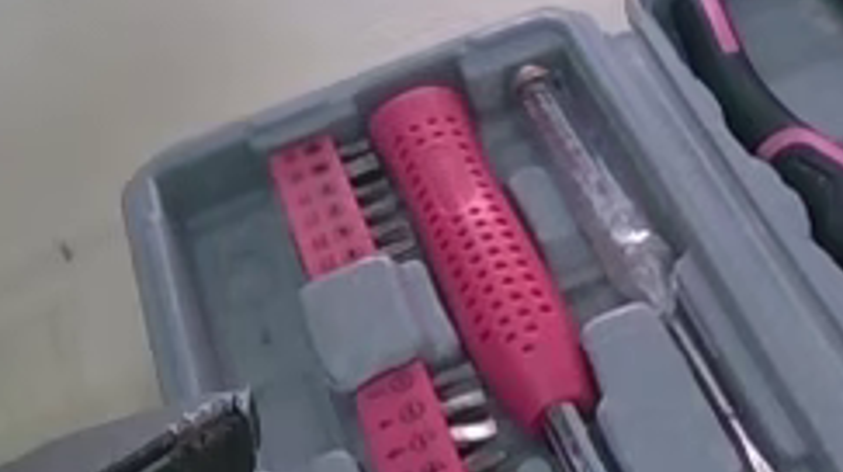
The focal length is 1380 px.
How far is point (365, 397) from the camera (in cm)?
27.6
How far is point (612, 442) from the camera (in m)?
0.265
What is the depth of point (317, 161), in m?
0.328
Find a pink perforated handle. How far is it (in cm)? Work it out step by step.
Location: (515, 321)
Endpoints: (439, 279), (529, 234)
Apparent span = sqrt((529 - 439)**2 + (279 - 234)**2) = 101 px
True span ~ 2.1 cm
Depth = focal length * true span / apparent span = 1380 * 2.1 / 101 = 28.7 cm
